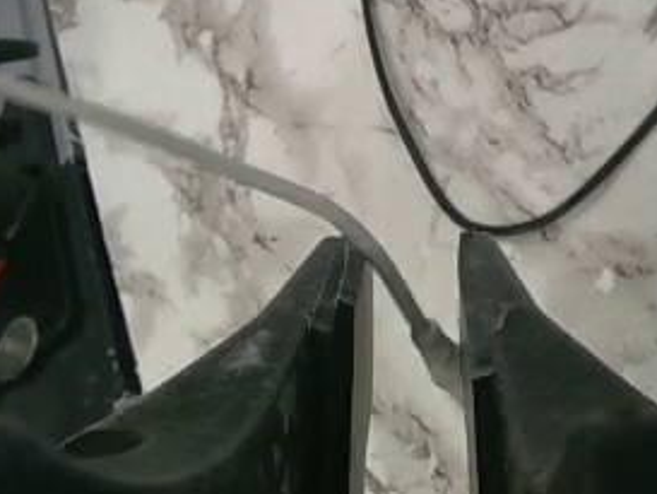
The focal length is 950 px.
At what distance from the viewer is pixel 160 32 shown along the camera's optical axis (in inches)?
19.96

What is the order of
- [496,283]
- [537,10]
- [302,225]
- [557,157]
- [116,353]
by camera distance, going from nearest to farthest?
[496,283] < [557,157] < [537,10] < [302,225] < [116,353]

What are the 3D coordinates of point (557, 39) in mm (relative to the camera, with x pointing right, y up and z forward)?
(81, 74, 325)

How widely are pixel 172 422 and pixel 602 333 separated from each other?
8.46 inches

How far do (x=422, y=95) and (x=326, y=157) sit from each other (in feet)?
0.159

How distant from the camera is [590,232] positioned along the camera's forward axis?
0.288 metres

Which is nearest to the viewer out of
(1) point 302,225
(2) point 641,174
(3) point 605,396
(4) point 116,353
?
(3) point 605,396

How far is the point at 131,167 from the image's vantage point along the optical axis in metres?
0.474

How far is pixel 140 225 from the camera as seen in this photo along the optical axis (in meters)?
0.448

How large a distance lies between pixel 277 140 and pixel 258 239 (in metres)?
0.045

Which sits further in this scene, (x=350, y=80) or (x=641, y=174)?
(x=350, y=80)

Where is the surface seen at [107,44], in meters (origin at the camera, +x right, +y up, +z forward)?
(-0.123, 0.114, 0.539)

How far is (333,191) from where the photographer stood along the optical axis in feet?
1.223

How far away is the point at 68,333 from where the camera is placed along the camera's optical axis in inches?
17.53

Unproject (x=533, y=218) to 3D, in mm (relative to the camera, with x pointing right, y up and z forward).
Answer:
(67, 9, 305)

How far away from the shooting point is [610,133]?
0.972 ft

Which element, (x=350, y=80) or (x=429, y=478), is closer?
(x=429, y=478)

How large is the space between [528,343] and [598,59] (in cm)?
23.8

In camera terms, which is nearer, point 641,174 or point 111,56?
point 641,174

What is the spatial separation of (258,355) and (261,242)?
29.3 centimetres

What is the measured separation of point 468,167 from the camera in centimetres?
33.2

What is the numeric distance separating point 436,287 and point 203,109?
0.595 feet

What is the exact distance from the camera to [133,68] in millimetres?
510
